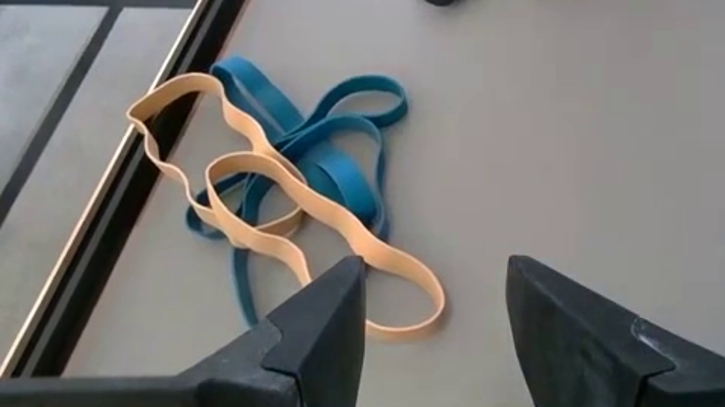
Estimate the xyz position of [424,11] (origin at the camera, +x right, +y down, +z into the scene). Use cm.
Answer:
(4.5, -13.7, 34.4)

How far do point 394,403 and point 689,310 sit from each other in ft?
0.484

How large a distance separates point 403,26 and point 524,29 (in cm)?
8.3

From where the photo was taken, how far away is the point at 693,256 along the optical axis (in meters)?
0.231

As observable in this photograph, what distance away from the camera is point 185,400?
1.42 inches

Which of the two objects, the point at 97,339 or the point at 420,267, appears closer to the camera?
the point at 420,267

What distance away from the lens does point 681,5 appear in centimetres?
29.1

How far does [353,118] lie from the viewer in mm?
302

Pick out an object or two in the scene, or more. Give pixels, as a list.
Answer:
- wavy tan band (242, 206)

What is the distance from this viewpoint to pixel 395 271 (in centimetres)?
26.1

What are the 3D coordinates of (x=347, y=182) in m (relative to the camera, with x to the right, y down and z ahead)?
(-0.008, -0.012, 0.275)

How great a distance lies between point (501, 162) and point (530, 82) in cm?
5.9

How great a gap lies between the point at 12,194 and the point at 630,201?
187.7 cm

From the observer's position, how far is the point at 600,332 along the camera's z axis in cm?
6.8

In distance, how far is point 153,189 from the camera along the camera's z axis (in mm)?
335

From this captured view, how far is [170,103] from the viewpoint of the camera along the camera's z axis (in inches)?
13.70

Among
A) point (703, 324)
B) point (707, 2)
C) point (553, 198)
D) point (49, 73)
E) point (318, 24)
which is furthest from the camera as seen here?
point (49, 73)

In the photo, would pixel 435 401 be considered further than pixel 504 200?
No
